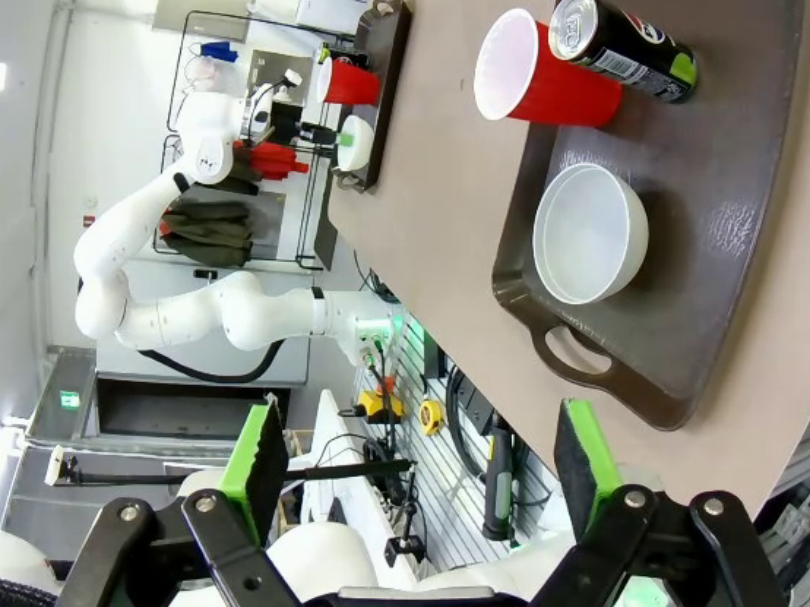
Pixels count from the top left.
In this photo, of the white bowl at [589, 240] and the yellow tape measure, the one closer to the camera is the white bowl.
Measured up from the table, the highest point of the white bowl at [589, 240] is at 57 mm.
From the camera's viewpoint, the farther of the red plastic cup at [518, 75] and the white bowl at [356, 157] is the white bowl.
